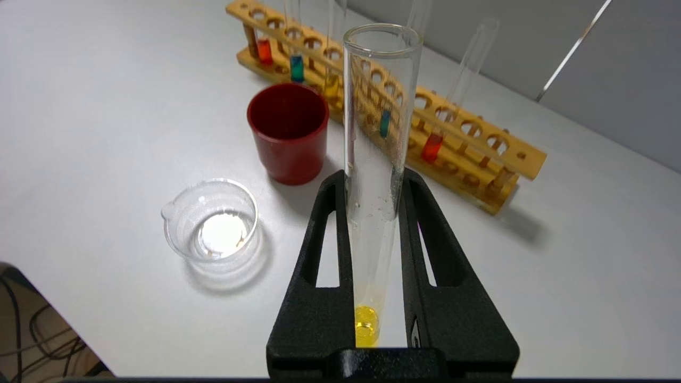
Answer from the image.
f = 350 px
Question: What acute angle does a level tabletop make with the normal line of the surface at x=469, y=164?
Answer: About 89 degrees

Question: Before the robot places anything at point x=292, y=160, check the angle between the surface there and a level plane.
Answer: About 85 degrees

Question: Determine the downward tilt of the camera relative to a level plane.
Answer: About 58 degrees

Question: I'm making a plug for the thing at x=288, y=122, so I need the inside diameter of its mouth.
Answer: About 2.9 in

